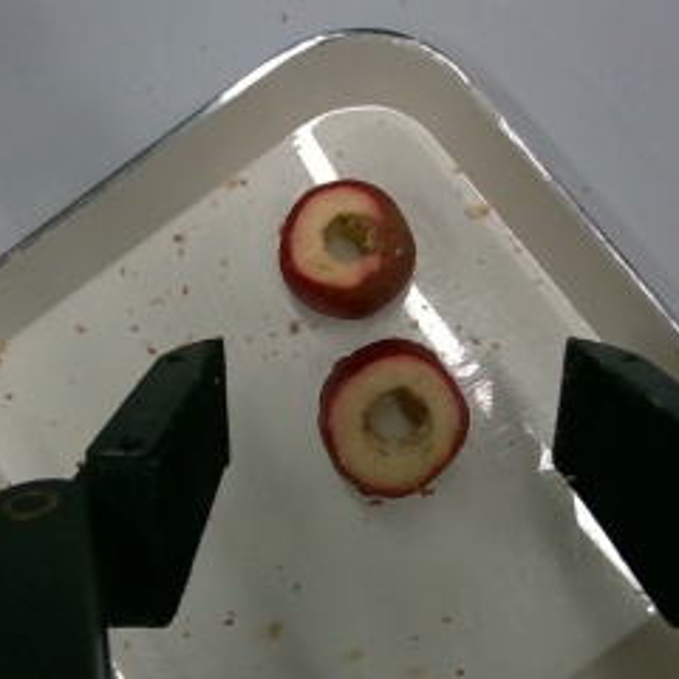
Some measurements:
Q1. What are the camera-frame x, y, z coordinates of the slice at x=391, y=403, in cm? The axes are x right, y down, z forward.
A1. (1.1, 1.3, 12.3)

